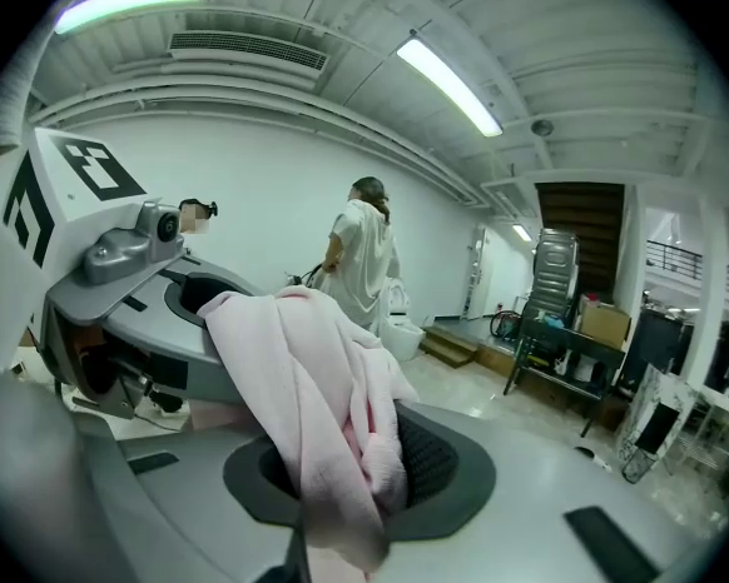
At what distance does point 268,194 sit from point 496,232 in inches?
194.30

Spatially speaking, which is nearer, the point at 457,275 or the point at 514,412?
the point at 514,412

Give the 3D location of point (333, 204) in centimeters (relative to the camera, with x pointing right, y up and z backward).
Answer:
(-35.1, 101.2, -208.8)

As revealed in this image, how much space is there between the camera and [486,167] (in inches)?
91.58

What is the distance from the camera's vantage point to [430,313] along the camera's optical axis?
330.7cm

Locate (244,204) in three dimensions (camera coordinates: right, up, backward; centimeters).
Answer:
(-118.1, 88.9, -162.6)

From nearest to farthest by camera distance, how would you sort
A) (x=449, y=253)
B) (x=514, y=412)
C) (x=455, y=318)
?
(x=514, y=412) < (x=449, y=253) < (x=455, y=318)

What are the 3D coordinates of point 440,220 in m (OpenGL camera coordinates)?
(1.281, 1.215, -3.020)

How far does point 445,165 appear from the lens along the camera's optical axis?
2178mm

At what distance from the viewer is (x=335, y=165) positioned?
1.993 meters

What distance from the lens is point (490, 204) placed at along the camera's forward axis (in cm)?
295.2

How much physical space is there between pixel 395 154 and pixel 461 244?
2144 mm

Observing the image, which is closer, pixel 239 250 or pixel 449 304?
pixel 239 250

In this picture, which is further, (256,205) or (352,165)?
(352,165)

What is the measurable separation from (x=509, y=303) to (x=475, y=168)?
4.966 metres

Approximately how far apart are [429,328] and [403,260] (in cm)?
131.4

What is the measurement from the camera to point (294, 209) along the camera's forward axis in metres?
1.890

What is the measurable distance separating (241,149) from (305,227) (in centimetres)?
107.6

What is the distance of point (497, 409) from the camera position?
1.408 metres

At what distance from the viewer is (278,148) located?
5.435 ft

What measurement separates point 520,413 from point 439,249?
2625 mm

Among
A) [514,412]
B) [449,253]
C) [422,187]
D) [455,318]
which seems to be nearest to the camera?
[514,412]

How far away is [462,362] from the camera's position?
7.550ft
